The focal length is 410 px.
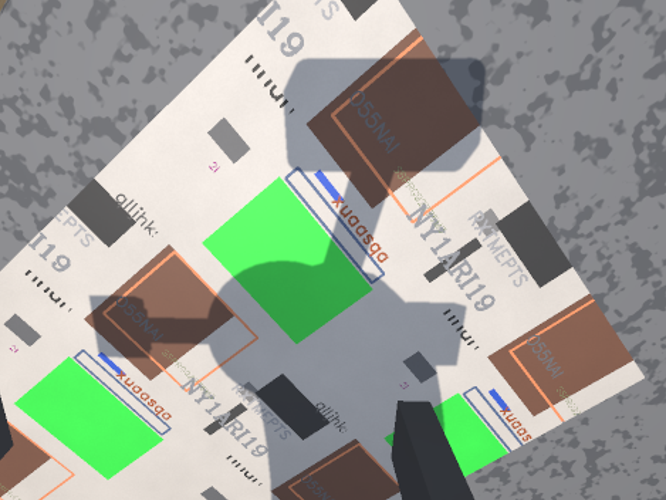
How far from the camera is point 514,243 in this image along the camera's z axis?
0.555 ft

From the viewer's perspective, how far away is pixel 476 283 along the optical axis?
173 mm

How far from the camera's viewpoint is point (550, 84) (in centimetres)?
15.3

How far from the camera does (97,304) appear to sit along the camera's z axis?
16.4 centimetres

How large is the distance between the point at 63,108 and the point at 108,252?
54 millimetres

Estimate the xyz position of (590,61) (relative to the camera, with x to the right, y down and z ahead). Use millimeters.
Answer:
(85, -62, 152)

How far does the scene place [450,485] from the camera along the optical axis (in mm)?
84

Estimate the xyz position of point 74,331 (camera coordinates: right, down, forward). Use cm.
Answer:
(-11.2, 3.6, 16.7)

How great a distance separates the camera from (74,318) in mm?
165

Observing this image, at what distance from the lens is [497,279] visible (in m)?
0.17

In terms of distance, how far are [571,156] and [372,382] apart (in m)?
0.12

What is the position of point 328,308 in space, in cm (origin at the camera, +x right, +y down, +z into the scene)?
(-0.2, 2.5, 17.2)

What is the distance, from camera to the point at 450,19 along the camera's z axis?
0.475 ft

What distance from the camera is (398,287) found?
6.74 inches
